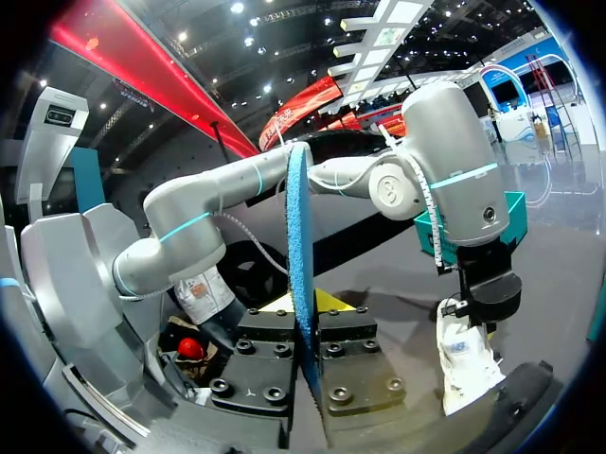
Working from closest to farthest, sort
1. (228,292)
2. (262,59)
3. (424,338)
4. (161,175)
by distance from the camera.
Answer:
(424,338)
(228,292)
(262,59)
(161,175)

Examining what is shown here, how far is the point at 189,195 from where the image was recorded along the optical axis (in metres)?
0.337

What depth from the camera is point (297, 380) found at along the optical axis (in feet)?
1.287

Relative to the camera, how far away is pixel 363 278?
0.771 metres

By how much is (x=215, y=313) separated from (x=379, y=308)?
108.7 centimetres

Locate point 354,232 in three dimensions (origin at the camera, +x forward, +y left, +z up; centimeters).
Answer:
(269.2, -67.6, -18.8)

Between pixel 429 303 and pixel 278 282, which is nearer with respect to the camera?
pixel 429 303

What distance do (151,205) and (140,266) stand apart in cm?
12.2

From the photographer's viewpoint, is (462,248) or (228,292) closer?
(462,248)

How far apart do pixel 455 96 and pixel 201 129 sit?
7.170 meters

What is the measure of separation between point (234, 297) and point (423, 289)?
1.250 m

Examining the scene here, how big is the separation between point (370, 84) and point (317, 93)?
2442 mm

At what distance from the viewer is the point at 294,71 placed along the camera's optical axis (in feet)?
17.884

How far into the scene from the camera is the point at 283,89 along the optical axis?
241.11 inches

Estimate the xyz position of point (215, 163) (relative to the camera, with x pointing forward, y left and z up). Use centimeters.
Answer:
(602.1, 297.9, 183.8)

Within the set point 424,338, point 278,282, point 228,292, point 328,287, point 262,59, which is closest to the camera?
point 424,338

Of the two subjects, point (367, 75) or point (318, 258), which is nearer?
point (318, 258)

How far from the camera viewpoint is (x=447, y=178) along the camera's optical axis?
16.9 centimetres

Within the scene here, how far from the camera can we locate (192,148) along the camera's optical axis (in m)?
5.655

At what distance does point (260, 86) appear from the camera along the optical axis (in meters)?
5.573

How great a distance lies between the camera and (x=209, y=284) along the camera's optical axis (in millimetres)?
1189

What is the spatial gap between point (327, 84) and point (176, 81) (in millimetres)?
5022

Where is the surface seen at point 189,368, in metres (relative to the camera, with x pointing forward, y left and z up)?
(1.119, 0.968, -1.259)
